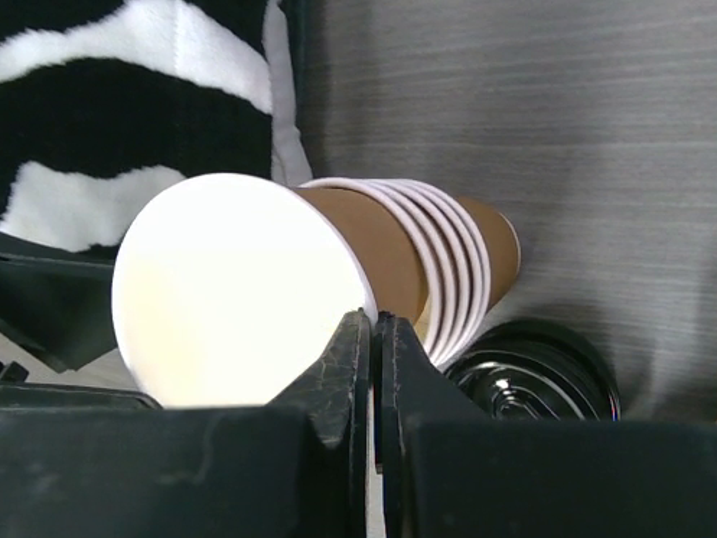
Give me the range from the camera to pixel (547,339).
0.279 metres.
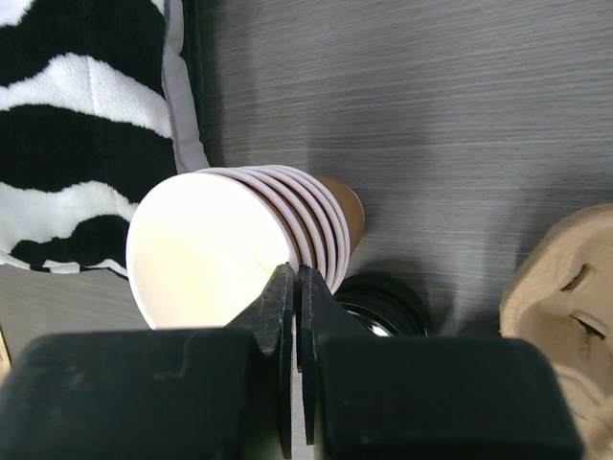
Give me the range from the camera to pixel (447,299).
0.285 metres.
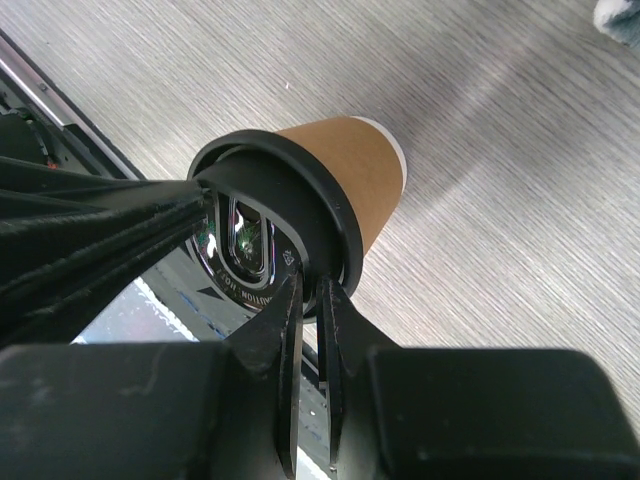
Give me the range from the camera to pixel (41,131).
0.403 metres.
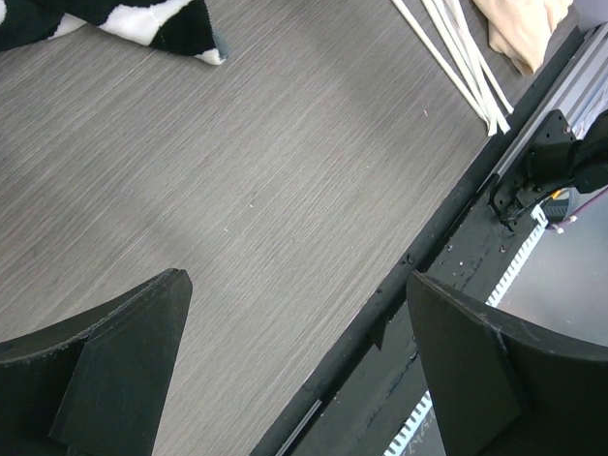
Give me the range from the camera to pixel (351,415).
0.426 metres.
